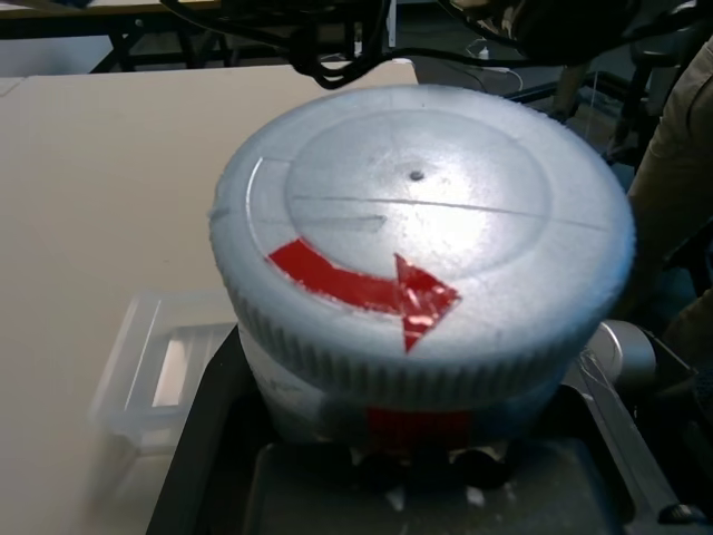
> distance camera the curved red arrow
approx. 58mm
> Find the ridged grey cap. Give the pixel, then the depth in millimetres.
column 423, row 233, 63mm
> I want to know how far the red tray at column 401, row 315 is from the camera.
no red tray in this image
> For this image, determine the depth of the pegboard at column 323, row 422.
not in frame
